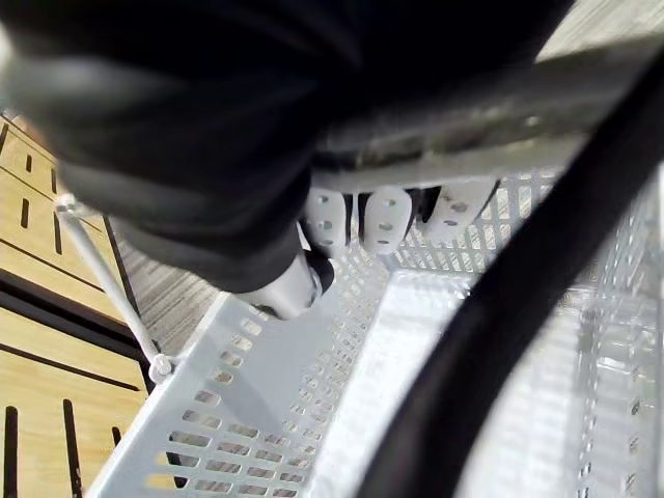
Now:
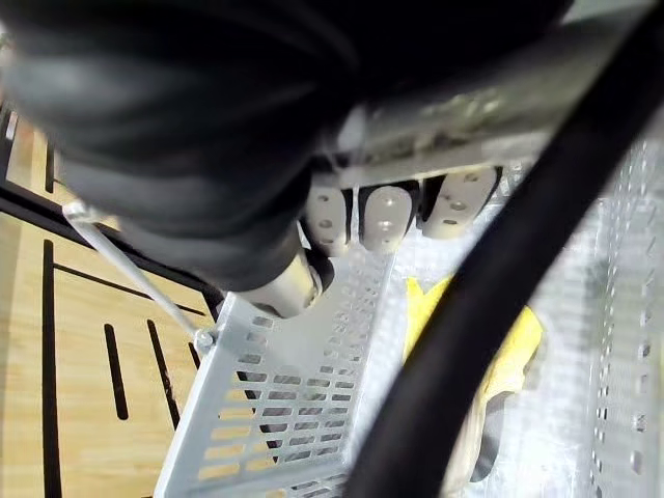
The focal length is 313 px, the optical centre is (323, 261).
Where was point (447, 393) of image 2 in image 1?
on the gripper
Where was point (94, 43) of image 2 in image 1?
on the gripper
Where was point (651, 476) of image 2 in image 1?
out of view
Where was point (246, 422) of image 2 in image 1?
out of view
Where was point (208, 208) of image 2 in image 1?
on the gripper
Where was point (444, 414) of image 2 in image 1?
on the gripper
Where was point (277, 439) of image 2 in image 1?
out of view
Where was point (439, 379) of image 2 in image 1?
on the gripper
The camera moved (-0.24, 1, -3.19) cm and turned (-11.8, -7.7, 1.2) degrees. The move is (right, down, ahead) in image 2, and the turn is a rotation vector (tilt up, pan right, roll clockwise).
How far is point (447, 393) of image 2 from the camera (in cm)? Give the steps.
In image 1: it moves with the camera, so can't triangulate
Depth ≈ 4.4 cm
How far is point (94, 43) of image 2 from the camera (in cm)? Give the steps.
In image 1: it moves with the camera, so can't triangulate
Depth ≈ 3.9 cm
